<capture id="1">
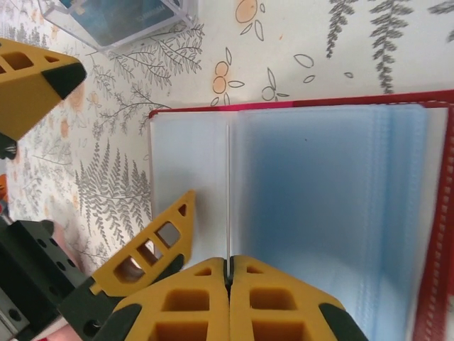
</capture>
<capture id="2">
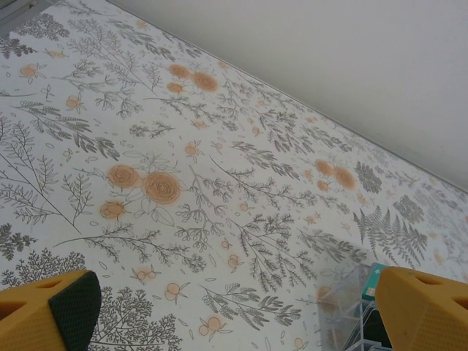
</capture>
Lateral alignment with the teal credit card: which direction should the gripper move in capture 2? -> right
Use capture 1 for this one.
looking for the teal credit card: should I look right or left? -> left
